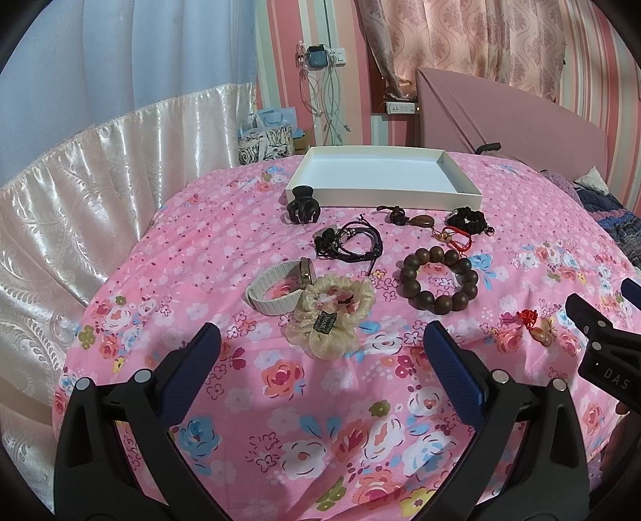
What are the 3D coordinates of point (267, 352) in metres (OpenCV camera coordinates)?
(-0.049, 0.088, 0.211)

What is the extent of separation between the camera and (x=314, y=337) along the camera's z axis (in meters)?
0.203

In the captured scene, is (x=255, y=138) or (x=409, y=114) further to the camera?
(x=409, y=114)

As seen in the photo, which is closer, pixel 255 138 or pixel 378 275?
pixel 378 275

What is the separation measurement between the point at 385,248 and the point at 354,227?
0.178 ft

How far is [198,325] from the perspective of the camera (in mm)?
235

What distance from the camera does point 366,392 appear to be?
16.4 centimetres

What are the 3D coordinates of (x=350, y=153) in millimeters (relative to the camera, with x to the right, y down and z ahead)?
(73, -243, 554)

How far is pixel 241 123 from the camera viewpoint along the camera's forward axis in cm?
88.3

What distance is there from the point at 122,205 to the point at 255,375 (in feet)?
1.346

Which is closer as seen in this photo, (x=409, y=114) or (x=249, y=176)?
(x=249, y=176)

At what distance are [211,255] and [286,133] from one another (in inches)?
26.08

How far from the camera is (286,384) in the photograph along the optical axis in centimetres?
18.4

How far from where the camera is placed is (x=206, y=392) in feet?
0.588

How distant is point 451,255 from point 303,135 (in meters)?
0.909

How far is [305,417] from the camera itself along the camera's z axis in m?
0.161

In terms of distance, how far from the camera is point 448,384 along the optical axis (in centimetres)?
7.6

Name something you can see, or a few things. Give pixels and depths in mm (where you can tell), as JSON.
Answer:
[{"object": "pink floral bedspread", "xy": [321, 421], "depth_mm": 157}, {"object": "red charm", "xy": [455, 235], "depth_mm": 313}, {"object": "white watch", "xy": [277, 287], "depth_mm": 273}, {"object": "brown bead bracelet", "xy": [439, 279]}, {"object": "red-knot amber pendant", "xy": [535, 325]}, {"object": "satin curtain", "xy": [80, 200]}]
